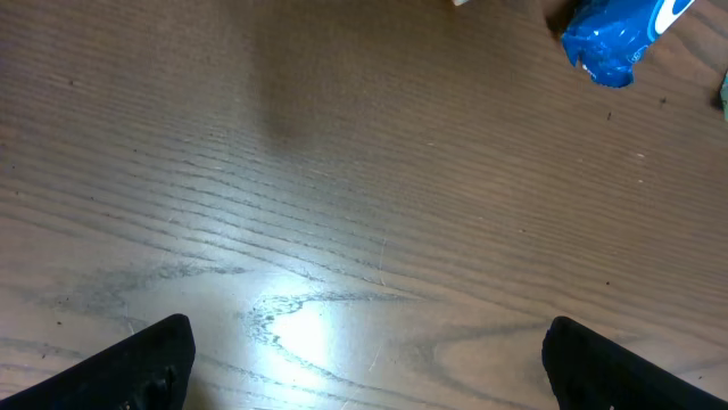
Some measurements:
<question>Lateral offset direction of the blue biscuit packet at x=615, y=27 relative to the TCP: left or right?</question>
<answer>right</answer>
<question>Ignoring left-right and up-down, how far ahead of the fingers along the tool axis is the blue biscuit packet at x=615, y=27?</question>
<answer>0.134m</answer>
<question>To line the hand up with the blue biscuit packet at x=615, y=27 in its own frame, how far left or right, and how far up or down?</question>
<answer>right: 0.126m and up: 0.072m</answer>
